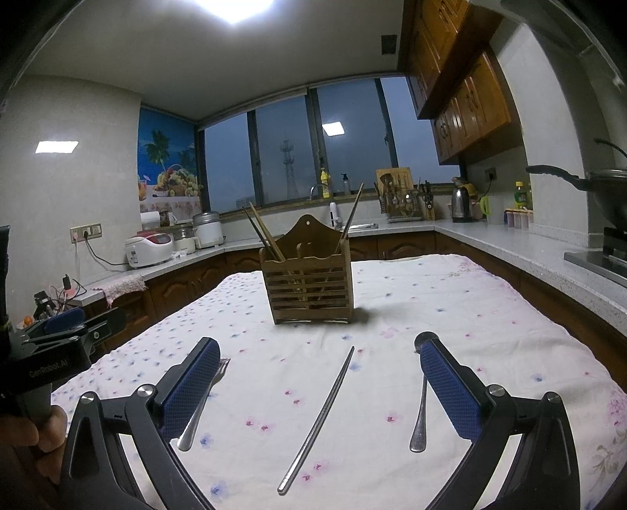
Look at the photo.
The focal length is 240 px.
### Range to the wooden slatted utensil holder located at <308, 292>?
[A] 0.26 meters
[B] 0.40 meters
[B] 0.40 meters

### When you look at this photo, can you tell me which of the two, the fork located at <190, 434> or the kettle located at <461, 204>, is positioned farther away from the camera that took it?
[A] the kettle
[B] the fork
[A] the kettle

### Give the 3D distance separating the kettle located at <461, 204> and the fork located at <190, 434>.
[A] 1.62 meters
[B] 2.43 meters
[A] 1.62 meters

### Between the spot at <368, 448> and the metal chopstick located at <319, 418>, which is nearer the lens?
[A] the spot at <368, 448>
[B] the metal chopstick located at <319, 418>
[A] the spot at <368, 448>

